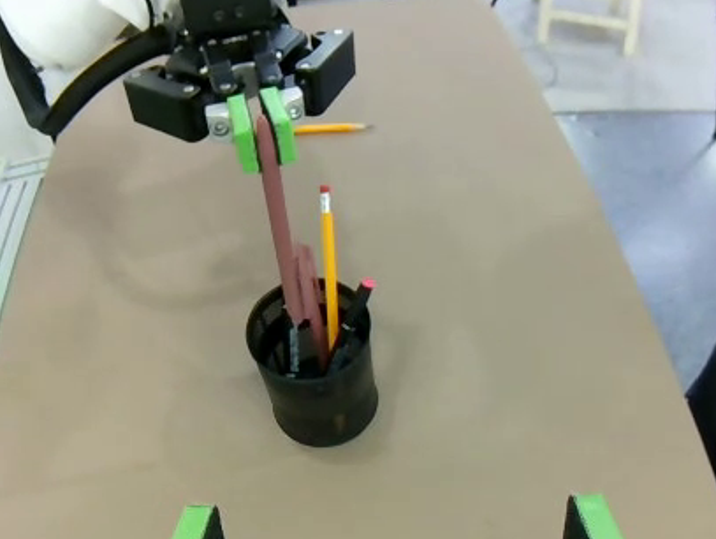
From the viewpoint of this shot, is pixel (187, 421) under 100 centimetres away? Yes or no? Yes
